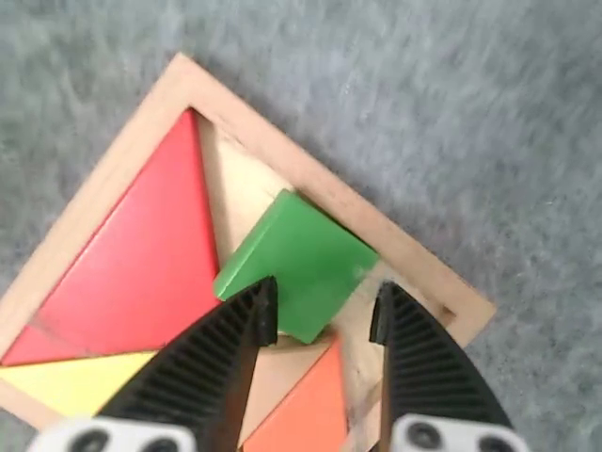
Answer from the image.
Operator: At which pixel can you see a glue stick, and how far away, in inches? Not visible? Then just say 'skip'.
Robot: skip
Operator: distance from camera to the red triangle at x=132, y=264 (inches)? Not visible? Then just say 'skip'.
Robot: 5.0in
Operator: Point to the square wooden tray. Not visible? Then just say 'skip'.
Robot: x=282, y=156
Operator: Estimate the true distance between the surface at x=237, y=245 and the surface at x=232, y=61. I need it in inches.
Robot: 2.2in
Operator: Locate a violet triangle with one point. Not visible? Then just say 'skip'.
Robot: skip
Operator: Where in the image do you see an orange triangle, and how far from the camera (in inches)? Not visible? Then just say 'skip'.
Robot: x=301, y=414, 5.5in
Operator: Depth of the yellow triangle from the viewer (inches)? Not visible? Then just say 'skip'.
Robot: 5.2in
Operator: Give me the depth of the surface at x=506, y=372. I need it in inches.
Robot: 6.0in
